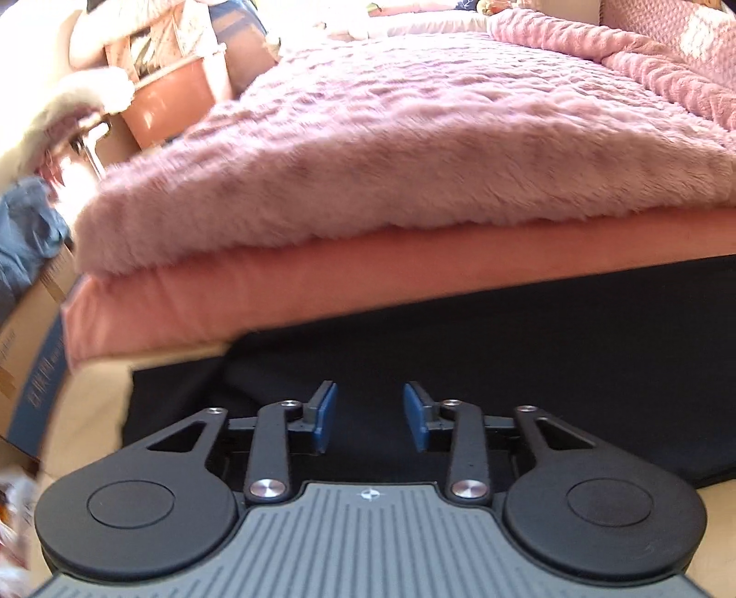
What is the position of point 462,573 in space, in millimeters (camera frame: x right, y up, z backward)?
(14, -41, -40)

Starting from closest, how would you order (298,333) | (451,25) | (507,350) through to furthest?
(507,350)
(298,333)
(451,25)

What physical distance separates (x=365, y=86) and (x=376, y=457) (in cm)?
79.3

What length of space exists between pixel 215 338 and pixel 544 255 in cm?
37.4

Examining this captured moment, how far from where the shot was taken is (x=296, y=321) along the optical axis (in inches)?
13.08

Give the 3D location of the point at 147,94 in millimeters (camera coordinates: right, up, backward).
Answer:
(-1182, 1139, -1259)

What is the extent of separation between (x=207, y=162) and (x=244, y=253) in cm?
11.5

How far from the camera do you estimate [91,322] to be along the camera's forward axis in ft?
1.21

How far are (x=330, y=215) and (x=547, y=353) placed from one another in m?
0.24

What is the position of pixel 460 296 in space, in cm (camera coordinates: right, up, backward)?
(8.6, 1.2, -31.9)

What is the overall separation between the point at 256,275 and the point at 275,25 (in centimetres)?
208.0

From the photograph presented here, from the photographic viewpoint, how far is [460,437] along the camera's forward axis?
0.08 meters

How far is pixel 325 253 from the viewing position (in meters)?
0.34

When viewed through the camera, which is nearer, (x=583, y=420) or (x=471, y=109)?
(x=583, y=420)

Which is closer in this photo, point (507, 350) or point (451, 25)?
point (507, 350)

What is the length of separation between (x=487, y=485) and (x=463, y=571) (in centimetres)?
2.4

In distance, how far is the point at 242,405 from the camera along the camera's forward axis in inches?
11.15

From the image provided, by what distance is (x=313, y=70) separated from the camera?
1097mm

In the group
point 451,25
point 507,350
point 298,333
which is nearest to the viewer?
point 507,350

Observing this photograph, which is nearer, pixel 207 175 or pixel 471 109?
pixel 207 175

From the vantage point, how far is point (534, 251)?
1.144 ft

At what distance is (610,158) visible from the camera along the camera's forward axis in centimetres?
32.4

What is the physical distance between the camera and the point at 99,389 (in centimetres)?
33.2
